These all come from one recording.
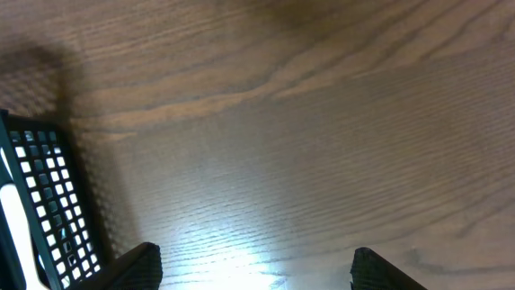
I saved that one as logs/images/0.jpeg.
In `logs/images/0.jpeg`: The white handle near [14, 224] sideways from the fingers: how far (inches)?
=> Around 9.6 inches left.
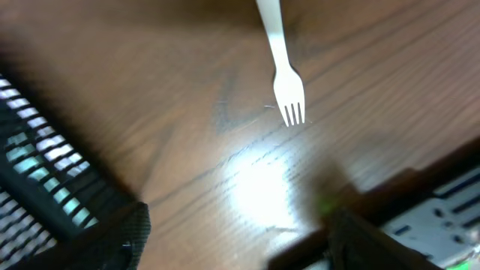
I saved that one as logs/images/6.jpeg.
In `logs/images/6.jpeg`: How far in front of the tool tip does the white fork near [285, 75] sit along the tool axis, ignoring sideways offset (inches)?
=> 6.2 inches or so.
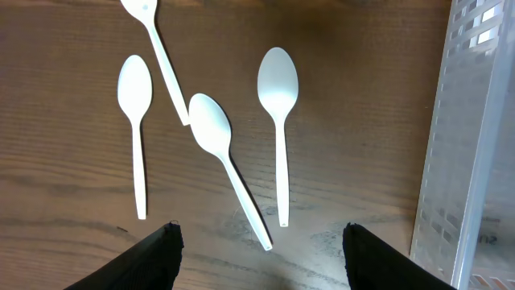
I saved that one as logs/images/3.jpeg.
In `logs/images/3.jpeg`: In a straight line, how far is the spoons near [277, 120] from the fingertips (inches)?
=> My estimate: 6.4 inches.
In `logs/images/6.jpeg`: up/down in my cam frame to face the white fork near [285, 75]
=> Up, in the image.
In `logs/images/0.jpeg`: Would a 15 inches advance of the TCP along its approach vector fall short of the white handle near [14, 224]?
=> No
